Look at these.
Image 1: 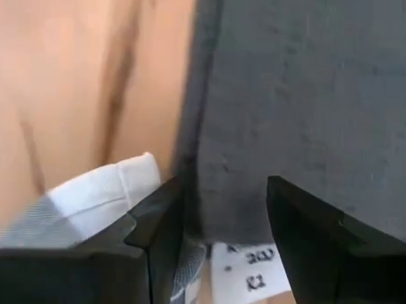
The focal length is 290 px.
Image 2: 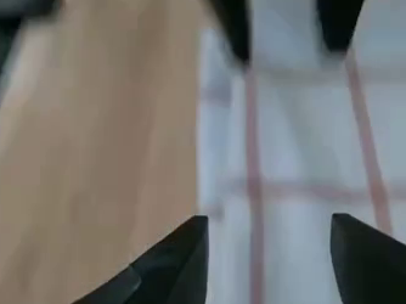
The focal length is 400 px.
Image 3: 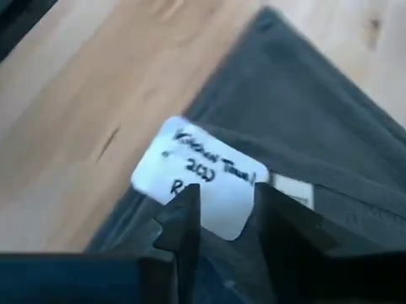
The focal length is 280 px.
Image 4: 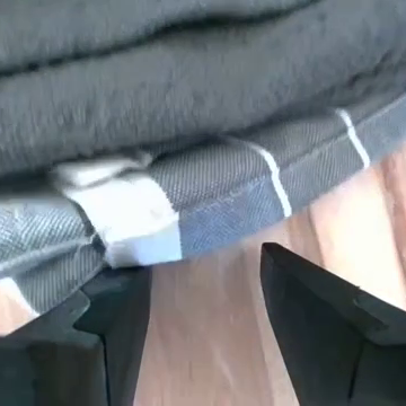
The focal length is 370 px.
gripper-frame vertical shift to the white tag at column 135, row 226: Up by 2 cm
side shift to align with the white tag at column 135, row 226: Left by 2 cm
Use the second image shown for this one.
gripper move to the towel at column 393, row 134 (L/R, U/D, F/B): Right by 7 cm, then up by 0 cm, then forward by 10 cm
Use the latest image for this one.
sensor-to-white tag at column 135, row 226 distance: 8 cm
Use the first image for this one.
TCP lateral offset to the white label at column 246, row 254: Right by 1 cm
